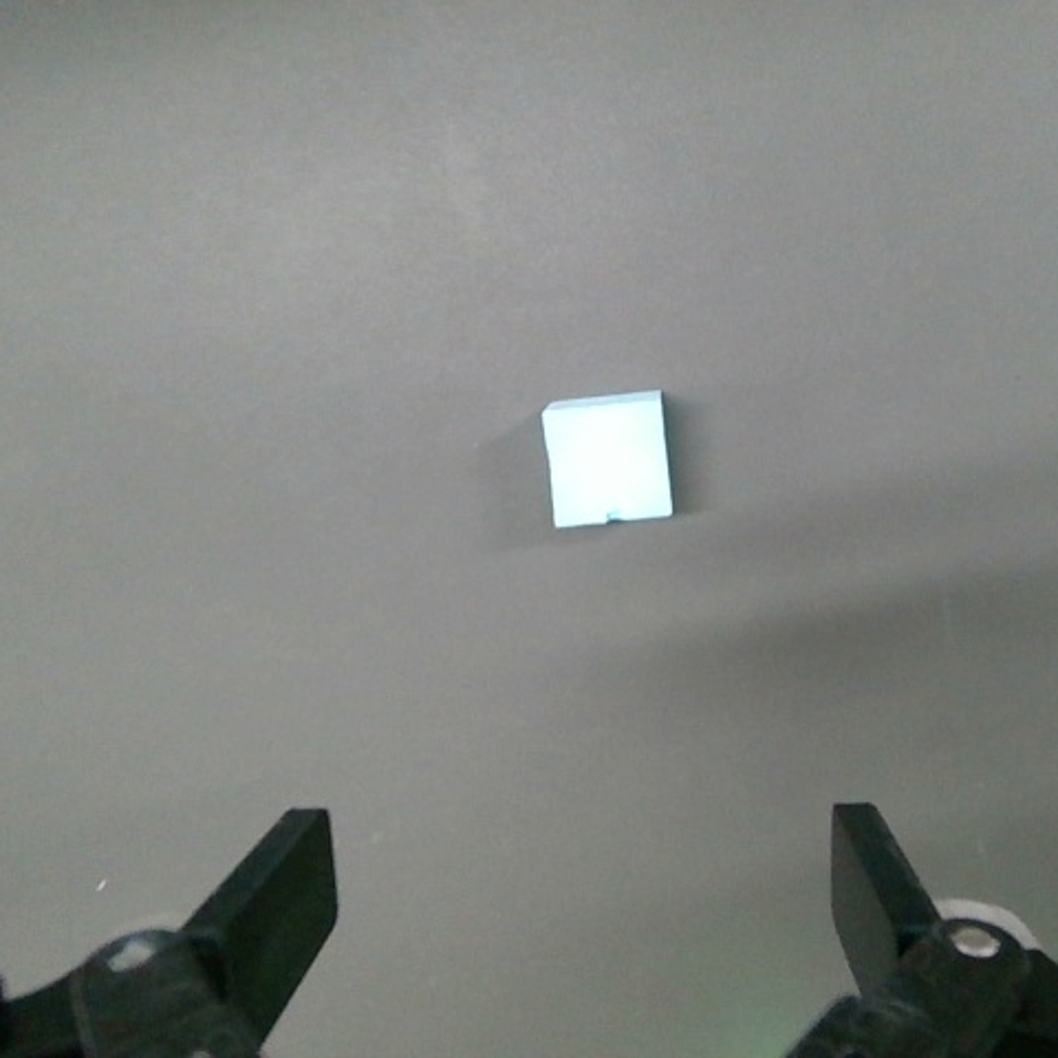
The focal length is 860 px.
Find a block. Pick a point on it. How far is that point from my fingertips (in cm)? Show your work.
Where the fingertips would meet: pixel (585, 861), depth ≈ 16.4 cm
Block: pixel (605, 441), depth ≈ 42.9 cm
Forward = object depth − fingertip depth = 42.9 − 16.4 = 26.5 cm
Right of the fingertips ≈ -0.7 cm
Down from the fingertips ≈ -11.1 cm
Straight-line distance = √(forward² + right² + down²) = √(26.5² + (-0.7)² + (-11.1)²) = 28.7 cm
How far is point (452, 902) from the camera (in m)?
0.548
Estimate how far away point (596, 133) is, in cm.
44.8
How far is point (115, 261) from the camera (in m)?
0.462
